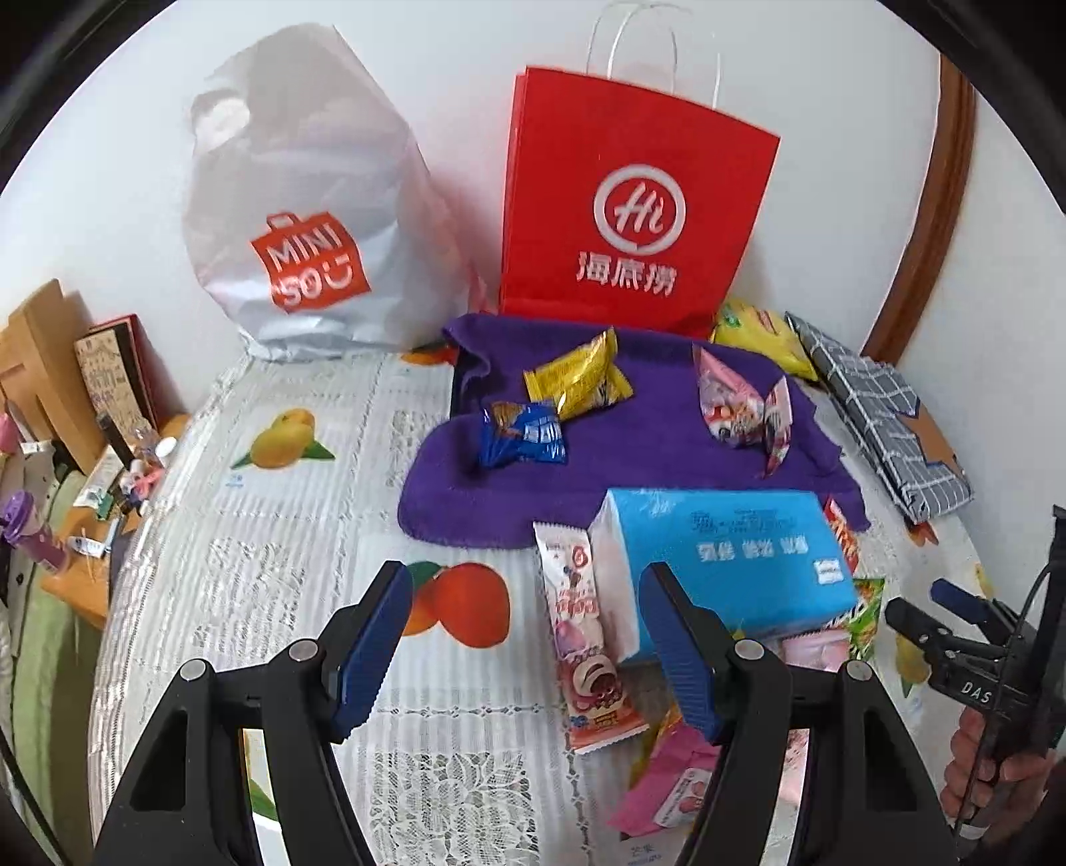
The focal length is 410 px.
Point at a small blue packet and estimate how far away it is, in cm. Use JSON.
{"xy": [516, 431], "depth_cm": 27.4}
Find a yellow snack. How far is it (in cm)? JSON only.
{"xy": [583, 380], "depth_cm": 29.9}
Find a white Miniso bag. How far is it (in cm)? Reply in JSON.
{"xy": [320, 232], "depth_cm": 24.6}
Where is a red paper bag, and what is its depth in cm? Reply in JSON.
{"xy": [634, 190], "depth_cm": 28.1}
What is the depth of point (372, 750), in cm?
15.2
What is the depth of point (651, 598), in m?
0.104
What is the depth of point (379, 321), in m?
0.324
